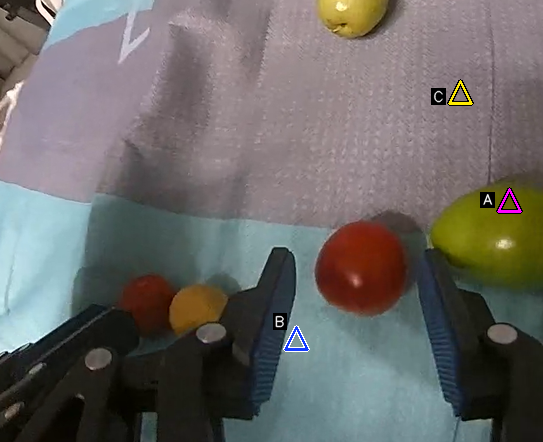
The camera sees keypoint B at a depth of 0.15 meters.
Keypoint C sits 0.14 meters from the camera.
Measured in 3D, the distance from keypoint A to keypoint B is 0.09 meters.
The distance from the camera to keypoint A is 0.10 meters.
